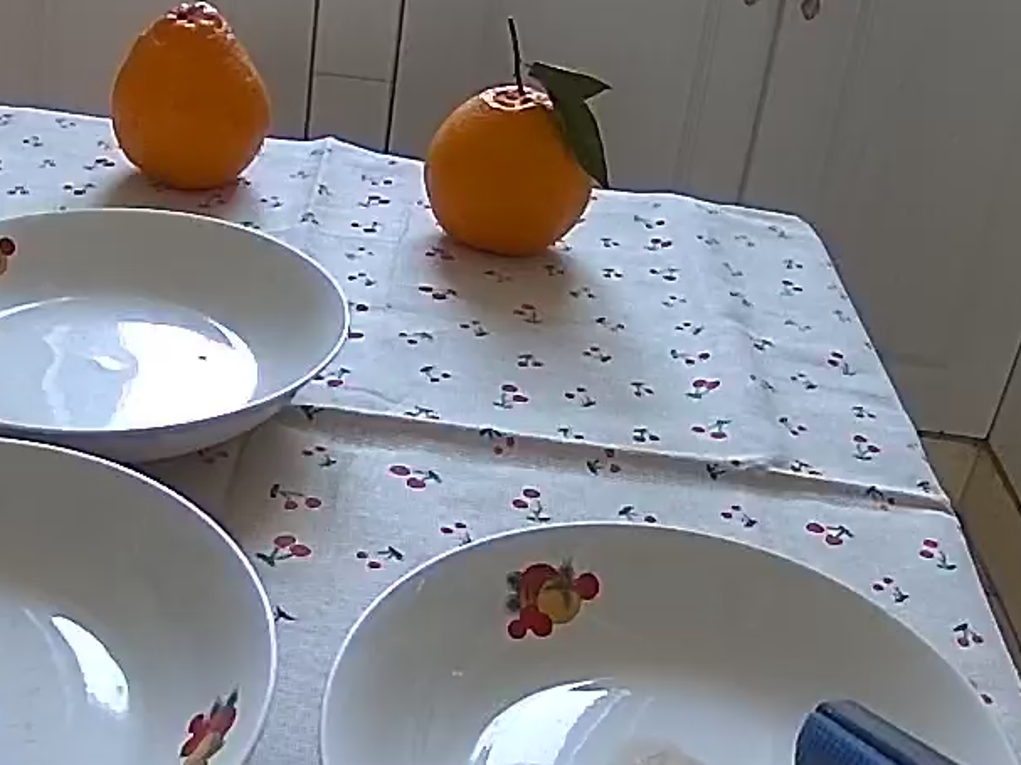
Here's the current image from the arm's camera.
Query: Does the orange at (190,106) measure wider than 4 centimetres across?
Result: yes
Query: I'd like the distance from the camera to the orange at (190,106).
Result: 61.1 centimetres
